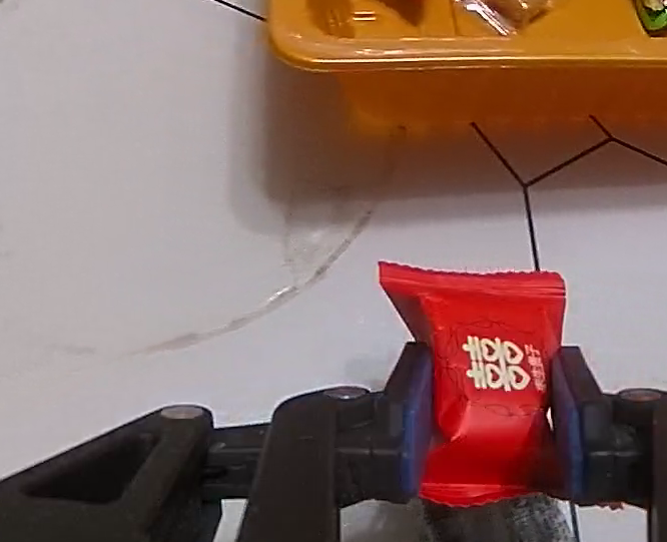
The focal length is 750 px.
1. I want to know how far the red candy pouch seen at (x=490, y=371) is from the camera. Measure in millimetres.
Somewhere near 148 millimetres.
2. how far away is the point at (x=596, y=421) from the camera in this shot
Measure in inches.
Estimated at 4.1 inches.
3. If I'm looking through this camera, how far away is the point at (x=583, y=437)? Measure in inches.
Its depth is about 4.0 inches.
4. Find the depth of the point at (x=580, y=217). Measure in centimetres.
Depth: 26.2 centimetres.
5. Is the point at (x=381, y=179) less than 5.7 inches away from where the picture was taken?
No
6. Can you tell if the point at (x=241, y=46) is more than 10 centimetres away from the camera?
Yes
